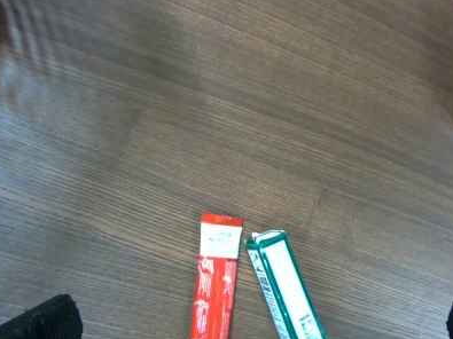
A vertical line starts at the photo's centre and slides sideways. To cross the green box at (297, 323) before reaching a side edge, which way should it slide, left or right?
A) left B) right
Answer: B)
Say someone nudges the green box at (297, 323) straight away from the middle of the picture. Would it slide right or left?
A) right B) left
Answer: A)
